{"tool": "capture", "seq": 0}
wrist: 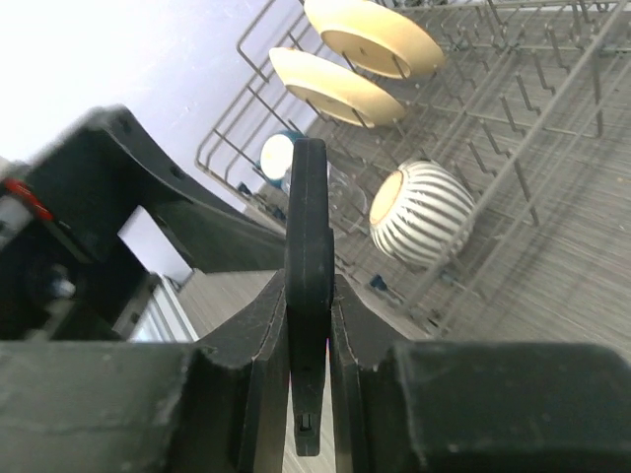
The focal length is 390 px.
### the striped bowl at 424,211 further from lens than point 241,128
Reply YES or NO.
NO

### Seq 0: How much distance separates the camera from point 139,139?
18.8 centimetres

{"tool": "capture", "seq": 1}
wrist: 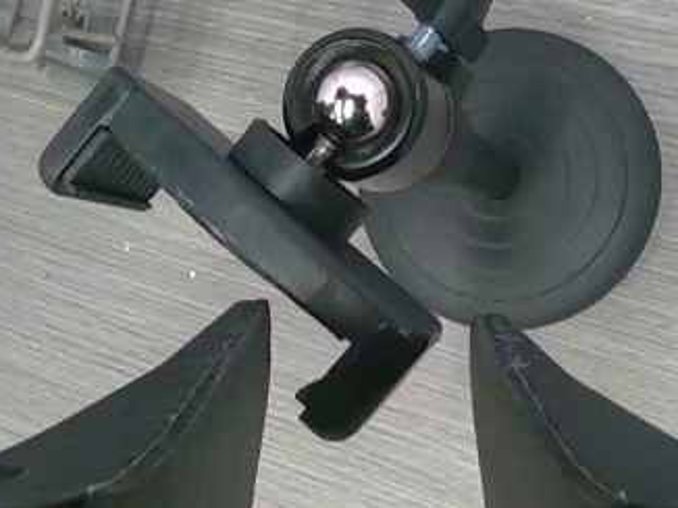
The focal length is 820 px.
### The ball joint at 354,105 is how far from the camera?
14.5 centimetres

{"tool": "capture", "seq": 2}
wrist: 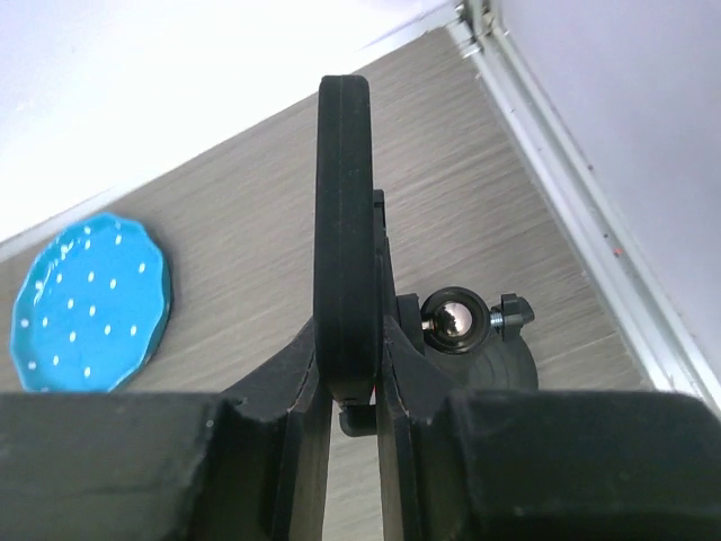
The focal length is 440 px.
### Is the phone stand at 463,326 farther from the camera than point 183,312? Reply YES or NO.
NO

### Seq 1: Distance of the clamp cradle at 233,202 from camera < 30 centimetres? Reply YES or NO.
YES

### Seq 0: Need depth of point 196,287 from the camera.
70.7 centimetres

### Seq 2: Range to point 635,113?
27.0 centimetres

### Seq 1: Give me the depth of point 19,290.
38.5 centimetres

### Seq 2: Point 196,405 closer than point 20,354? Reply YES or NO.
YES

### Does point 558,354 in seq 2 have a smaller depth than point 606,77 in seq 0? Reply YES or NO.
YES

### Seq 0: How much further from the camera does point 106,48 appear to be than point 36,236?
38.6 centimetres

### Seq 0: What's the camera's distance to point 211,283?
68.7 centimetres

